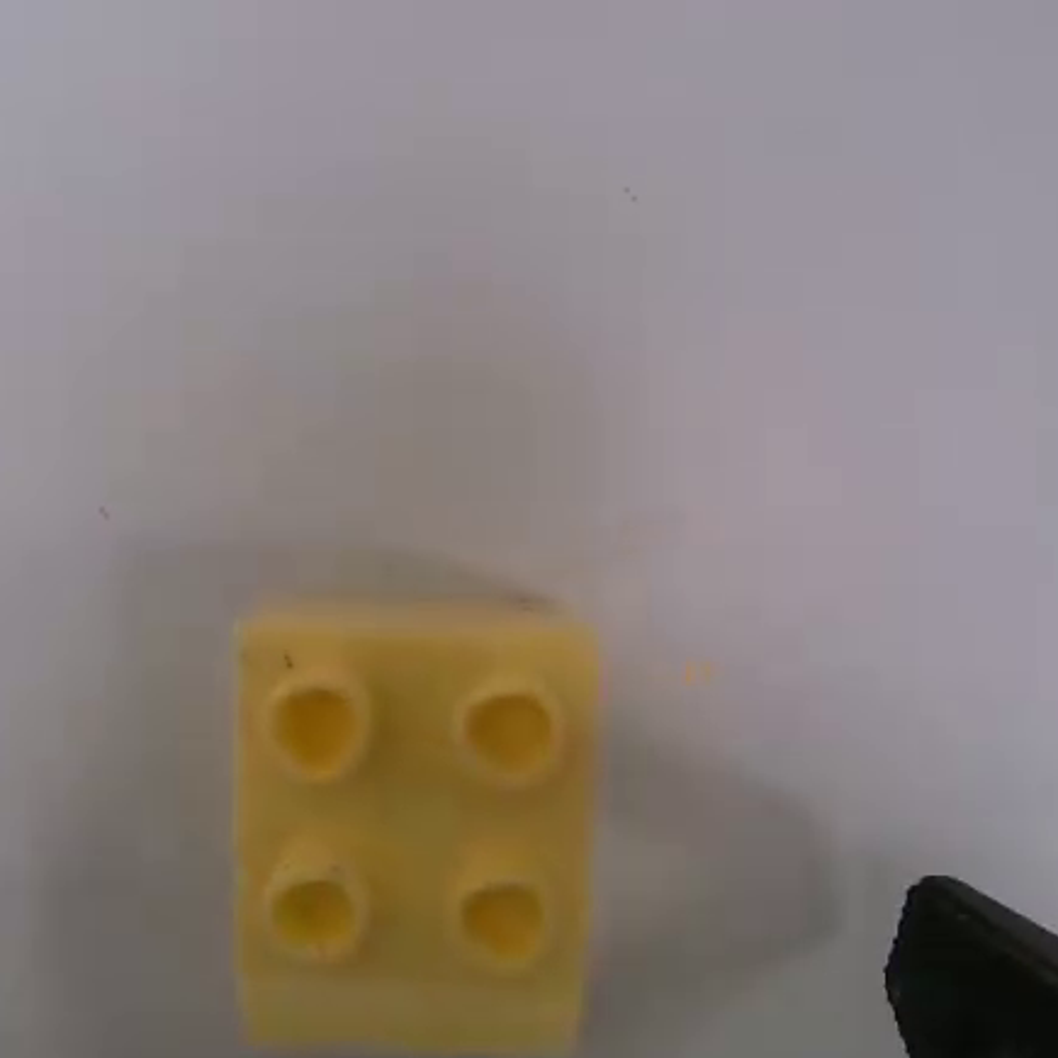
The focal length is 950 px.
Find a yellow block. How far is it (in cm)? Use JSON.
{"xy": [417, 740], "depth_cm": 8.3}
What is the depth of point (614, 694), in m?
0.104
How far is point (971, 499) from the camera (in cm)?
10.1
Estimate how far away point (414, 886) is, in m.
0.084
